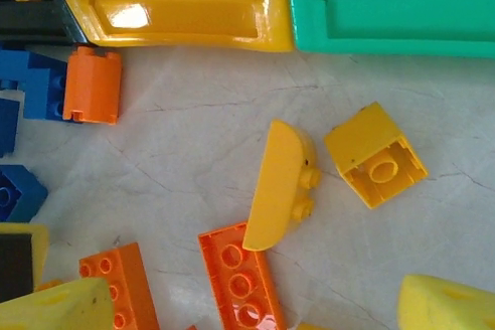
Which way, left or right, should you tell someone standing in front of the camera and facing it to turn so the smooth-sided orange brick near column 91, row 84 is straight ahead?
Right.
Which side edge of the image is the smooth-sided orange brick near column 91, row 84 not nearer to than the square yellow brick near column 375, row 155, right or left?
Right.
